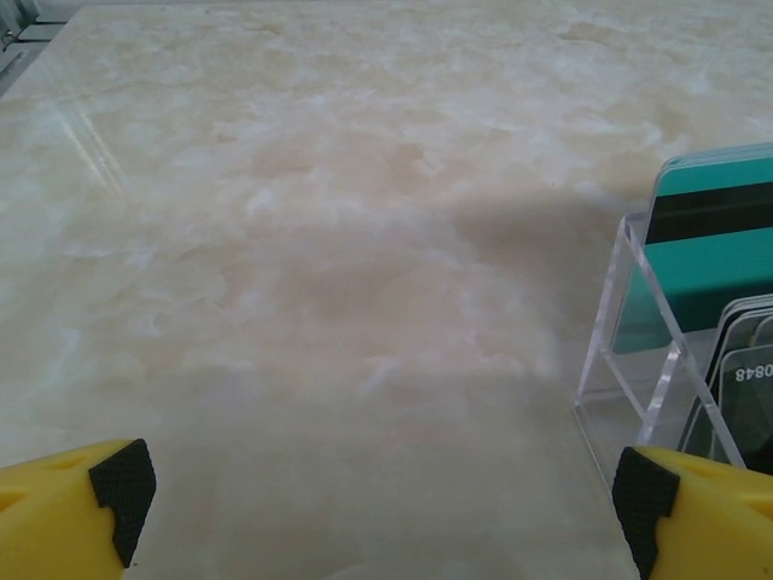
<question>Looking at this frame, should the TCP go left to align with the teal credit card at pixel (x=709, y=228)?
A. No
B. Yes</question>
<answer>A. No</answer>
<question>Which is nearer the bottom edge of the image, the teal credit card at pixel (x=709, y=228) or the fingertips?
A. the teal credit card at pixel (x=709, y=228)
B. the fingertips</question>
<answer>B. the fingertips</answer>
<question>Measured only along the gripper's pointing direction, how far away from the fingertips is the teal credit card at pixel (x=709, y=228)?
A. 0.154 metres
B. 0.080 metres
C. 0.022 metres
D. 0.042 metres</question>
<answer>D. 0.042 metres</answer>
